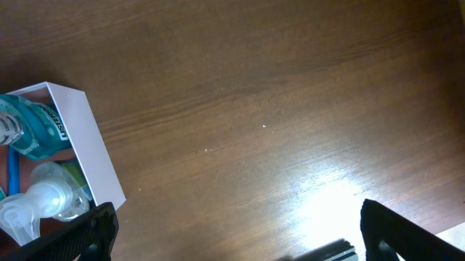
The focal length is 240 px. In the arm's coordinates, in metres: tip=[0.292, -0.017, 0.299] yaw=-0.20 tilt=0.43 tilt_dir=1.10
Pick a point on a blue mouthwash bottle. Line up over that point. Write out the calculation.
Blue mouthwash bottle: pixel (33, 133)
Where the gripper would land: (208, 147)
Error right in the image ~ -0.189 m
Error up in the image ~ 0.027 m
Image right, in the arm's axes = (cos(yaw), sin(yaw)) = (cos(-0.20), sin(-0.20)) = (0.980, -0.199)
Image up, in the arm's axes = (-sin(yaw), cos(yaw)) = (0.199, 0.980)
Move = error right * image right + error up * image up = -0.189 * (0.980, -0.199) + 0.027 * (0.199, 0.980) = (-0.180, 0.064) m
New position = tip + move = (0.292, -0.017) + (-0.180, 0.064) = (0.112, 0.047) m
Distance to move = sqrt((-0.180)**2 + 0.064**2) = 0.191 m
Lined up already (within 0.02 m)? 0.191 >= 0.02, so no
